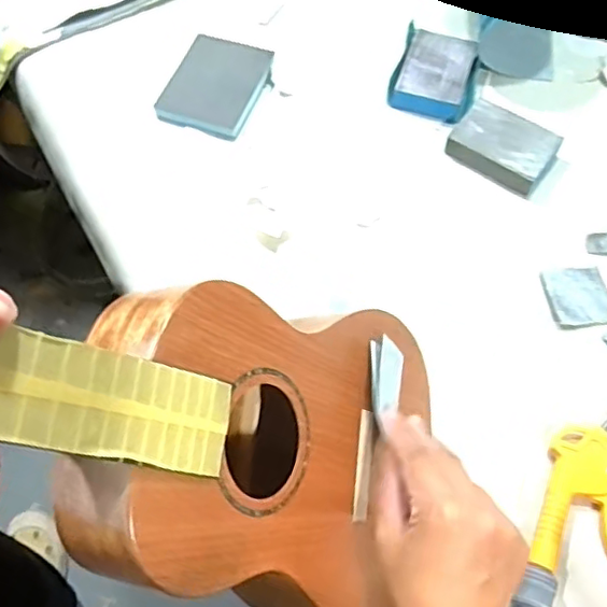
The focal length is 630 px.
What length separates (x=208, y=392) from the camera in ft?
0.985

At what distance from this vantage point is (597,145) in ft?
2.203

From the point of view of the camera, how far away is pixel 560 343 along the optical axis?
1.848 ft

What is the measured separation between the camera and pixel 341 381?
1.269ft

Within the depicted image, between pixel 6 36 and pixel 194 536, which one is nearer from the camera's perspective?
pixel 194 536

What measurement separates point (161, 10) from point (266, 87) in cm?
17.9

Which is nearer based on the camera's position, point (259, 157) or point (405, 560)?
point (405, 560)

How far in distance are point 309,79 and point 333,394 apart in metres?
0.450

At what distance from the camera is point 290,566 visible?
1.123ft

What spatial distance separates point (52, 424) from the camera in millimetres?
238

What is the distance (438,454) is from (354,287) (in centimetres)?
26.5

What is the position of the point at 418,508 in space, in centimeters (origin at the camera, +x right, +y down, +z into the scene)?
(6.1, 11.0, 33.9)

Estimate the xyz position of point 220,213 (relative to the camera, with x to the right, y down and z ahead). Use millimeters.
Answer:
(-83, -90, 629)

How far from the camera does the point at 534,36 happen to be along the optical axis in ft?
2.410

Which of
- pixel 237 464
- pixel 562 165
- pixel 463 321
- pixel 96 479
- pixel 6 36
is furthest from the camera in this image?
pixel 6 36

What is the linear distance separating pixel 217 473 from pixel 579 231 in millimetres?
463

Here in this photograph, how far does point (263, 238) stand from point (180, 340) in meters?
0.327

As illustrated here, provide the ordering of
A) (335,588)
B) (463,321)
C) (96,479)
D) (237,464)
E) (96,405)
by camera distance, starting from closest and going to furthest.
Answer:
1. (96,405)
2. (96,479)
3. (335,588)
4. (237,464)
5. (463,321)

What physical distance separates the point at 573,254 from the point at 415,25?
0.338 metres

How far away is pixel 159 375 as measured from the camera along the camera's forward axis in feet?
0.914

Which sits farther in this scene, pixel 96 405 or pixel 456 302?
pixel 456 302

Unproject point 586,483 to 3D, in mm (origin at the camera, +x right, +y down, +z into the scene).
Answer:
(220, 140, 492)

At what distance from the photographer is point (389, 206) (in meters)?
0.634
